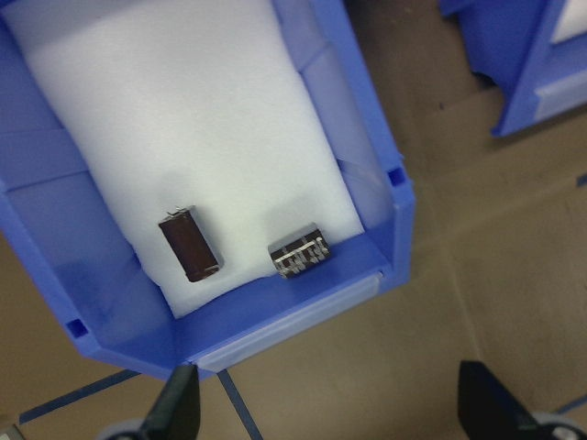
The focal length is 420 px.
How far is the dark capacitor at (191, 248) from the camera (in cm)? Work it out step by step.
True size ≈ 5.5 cm
Opposite edges: (174, 213), (206, 277)
Apparent size = √((206 - 174)² + (277 - 213)²) = 72 px
Depth = focal length · true size / apparent size = 420 · 5.5 / 72 = 32.1 cm
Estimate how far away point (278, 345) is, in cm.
40.0
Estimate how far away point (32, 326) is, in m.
0.367
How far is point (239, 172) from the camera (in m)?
0.338
